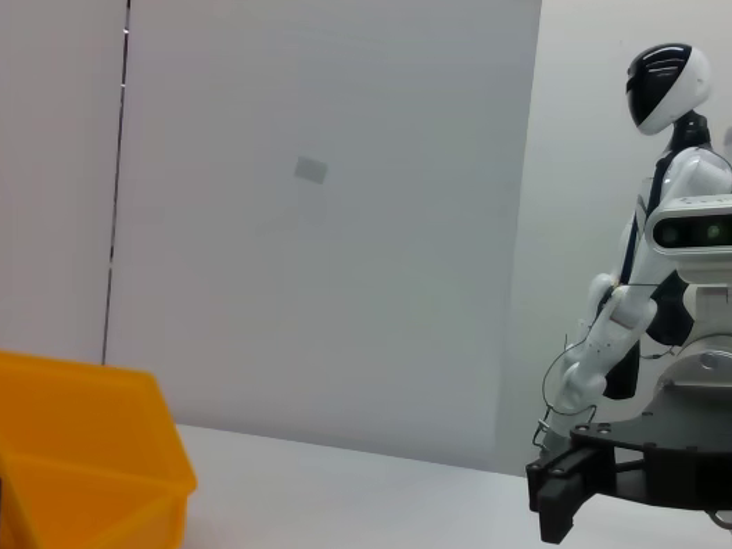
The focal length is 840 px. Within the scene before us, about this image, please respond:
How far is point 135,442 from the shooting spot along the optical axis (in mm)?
499

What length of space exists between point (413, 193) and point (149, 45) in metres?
0.301

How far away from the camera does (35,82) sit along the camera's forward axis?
28.70 inches

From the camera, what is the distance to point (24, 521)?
364mm

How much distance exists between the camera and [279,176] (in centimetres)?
82.8

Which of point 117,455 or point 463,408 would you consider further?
point 463,408

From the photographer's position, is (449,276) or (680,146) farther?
(680,146)

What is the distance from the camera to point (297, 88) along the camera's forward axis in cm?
81.8

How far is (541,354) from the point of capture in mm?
2477

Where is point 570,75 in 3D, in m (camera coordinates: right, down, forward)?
(0.581, -0.566, 2.405)

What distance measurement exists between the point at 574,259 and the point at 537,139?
365 millimetres

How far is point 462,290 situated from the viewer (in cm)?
80.4

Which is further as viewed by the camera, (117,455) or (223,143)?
(223,143)

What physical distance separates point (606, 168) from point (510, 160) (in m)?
1.718

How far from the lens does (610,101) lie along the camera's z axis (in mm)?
2392

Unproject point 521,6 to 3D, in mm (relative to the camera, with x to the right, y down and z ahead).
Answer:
(142, -245, 775)

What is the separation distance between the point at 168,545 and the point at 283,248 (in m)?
0.397

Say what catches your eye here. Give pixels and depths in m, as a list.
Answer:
- trash can (67, 467): 0.508 m
